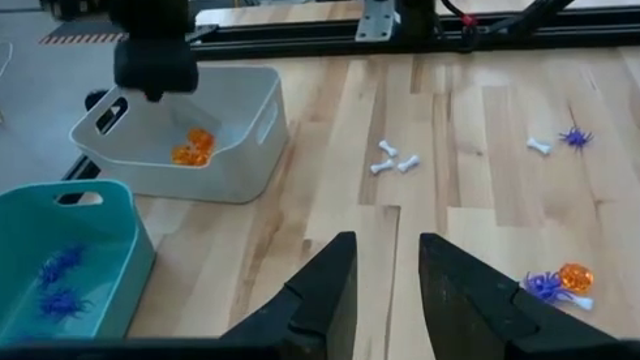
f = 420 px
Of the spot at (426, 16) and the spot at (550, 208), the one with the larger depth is the spot at (426, 16).
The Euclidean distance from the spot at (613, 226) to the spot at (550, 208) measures 5.2 cm.
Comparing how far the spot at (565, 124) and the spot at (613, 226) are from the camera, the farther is the spot at (565, 124).
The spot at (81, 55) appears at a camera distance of 275.2 cm.
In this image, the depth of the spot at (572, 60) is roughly 51.4 cm.
